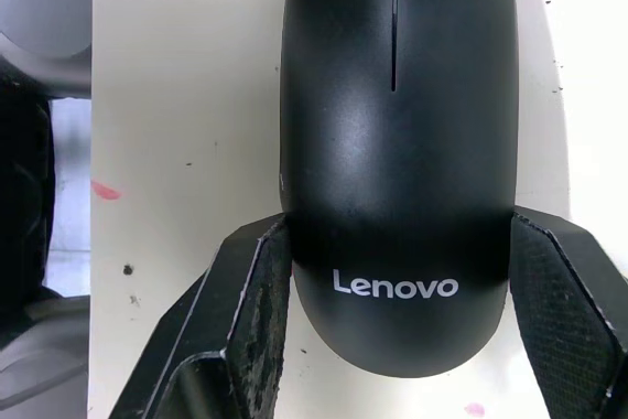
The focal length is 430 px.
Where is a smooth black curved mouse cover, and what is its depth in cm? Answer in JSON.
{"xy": [400, 60], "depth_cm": 8.4}
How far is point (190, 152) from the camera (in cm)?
13.6
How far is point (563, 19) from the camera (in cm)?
12.0
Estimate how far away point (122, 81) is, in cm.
13.7
